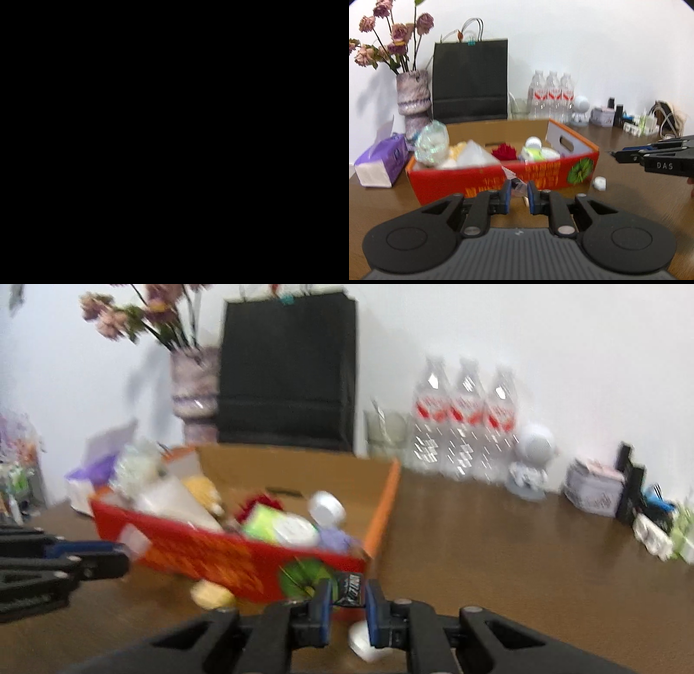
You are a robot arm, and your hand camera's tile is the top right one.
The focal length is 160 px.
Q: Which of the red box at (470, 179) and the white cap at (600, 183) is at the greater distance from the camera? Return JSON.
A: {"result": "white cap"}
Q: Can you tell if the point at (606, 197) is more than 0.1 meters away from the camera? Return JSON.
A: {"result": true}
